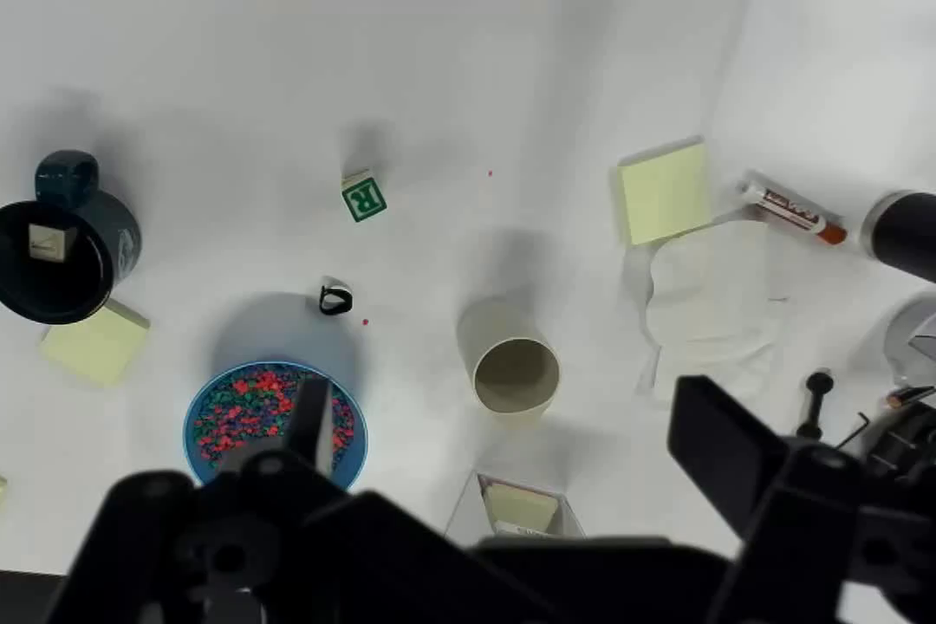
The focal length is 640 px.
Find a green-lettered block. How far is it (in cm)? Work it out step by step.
Pixel: (364, 198)
Opposite edges: (353, 175), (371, 216)
Apparent span = √((371 - 353)² + (216 - 175)²) = 45 px
Real span ≈ 3.9 cm
Distance = focal length · real span / apparent span = 640 · 3.9 / 45 = 55.5 cm
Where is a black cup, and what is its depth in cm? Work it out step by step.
Pixel: (52, 291)
Opposite edges: (5, 304), (108, 194)
Apparent span = √((108 - 5)² + (304 - 194)²) = 151 px
Real span ≈ 12.7 cm
Distance = focal length · real span / apparent span = 640 · 12.7 / 151 = 53.8 cm
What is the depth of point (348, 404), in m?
0.639
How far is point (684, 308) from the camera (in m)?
0.648
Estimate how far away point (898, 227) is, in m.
0.583
